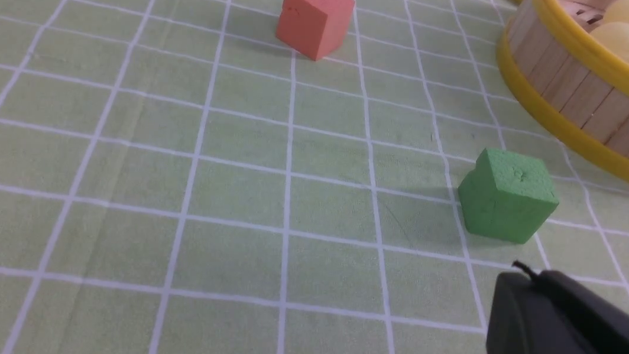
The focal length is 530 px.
From where the picture was taken, the green cube at pixel (506, 203) is about 0.272 m away.
The actual distance between the green cube at pixel (506, 203) and the basket at pixel (592, 113) is close to 0.136 m.
From the viewpoint of this photo, the basket at pixel (592, 113) is 0.359 m away.
Of point (461, 87) and point (168, 85), nearest the camera position is point (168, 85).
Between point (430, 203) and point (239, 275), the lens is nearest to point (239, 275).
As the crow flies, point (612, 272) to point (461, 87) is 0.163 m.
Of point (349, 52) and point (612, 272), the more remote from the camera is point (349, 52).
